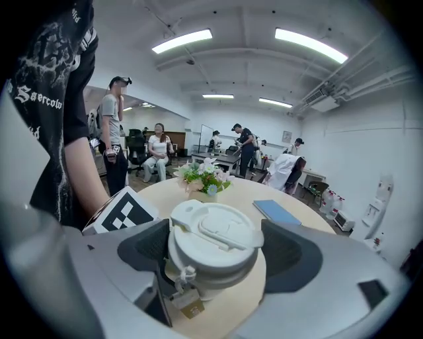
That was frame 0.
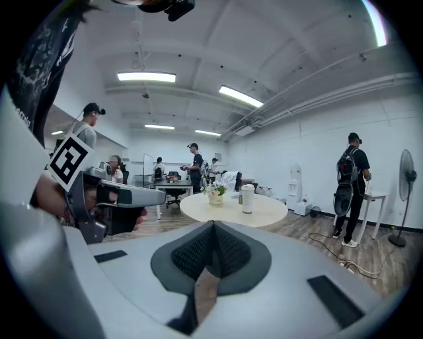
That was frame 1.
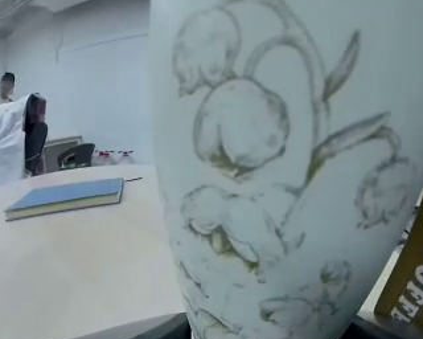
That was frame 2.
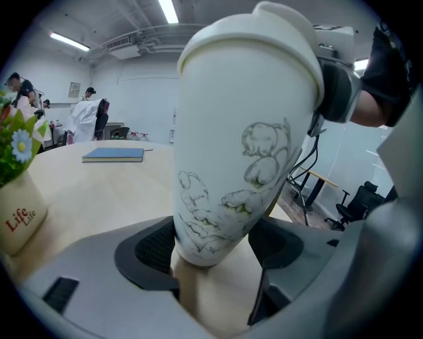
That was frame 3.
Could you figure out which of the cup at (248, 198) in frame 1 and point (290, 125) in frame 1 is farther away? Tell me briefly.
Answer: It would be point (290, 125) in frame 1.
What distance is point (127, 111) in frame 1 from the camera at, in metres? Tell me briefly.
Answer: Approximately 3.17 m.
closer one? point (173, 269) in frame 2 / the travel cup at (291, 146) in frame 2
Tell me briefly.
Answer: That would be the travel cup at (291, 146) in frame 2.
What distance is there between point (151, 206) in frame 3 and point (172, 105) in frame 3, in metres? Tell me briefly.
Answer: Just about 3.00 m.
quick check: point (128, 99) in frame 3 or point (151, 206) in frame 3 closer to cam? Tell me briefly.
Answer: Should be point (151, 206) in frame 3.
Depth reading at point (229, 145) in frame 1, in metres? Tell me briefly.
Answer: I'd estimate 6.29 m.
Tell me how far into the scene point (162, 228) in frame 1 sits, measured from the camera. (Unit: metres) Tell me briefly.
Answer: Point (162, 228) in frame 1 sits about 1.71 m away.
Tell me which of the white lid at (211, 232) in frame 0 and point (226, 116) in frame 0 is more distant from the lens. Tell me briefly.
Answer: Point (226, 116) in frame 0 lies farther out.
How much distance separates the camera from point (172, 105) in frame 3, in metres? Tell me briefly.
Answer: It's about 2.36 m away.
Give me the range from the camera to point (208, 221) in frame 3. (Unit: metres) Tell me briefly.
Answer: Depth: 0.05 m.
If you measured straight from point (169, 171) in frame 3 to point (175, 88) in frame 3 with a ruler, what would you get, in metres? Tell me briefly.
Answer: It's about 3.02 m.
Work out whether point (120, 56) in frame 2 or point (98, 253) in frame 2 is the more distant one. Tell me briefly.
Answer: Point (120, 56) in frame 2 lies farther out.
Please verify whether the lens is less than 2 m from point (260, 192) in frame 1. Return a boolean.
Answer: false
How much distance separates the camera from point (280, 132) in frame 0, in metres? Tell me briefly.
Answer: 4.11 m, roughly.
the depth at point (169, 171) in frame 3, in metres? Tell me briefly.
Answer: 0.29 m, roughly.
